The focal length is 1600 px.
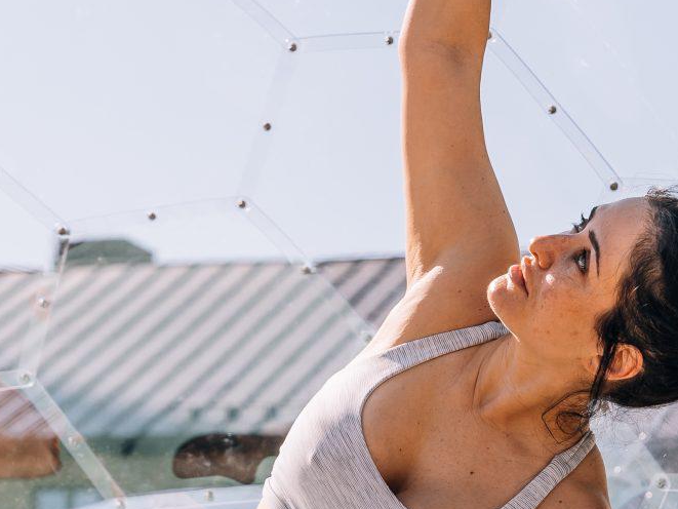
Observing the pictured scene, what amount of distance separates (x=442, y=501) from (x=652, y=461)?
154 cm

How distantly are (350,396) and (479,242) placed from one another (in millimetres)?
372

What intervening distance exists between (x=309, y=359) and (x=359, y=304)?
18 centimetres

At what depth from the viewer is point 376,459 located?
100 inches

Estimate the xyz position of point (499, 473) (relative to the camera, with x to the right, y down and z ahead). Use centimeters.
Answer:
(25, 35, 252)

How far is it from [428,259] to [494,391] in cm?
30

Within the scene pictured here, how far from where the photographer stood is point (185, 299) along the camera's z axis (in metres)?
3.80

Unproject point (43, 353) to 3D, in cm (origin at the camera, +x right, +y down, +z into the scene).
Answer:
(-69, 23, 375)

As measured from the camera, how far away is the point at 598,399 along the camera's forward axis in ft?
8.39

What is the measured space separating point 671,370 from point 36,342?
1726mm

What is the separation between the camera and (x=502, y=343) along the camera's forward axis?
261 centimetres

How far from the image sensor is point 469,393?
2600mm

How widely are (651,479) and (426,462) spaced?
4.97 feet

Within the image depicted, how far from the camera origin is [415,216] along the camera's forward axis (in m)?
2.78

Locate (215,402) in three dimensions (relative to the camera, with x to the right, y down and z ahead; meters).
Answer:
(-0.29, 0.36, 3.84)

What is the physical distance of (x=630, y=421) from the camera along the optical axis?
389cm

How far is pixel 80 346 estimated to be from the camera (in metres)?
3.78

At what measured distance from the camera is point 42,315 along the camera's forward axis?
374 centimetres
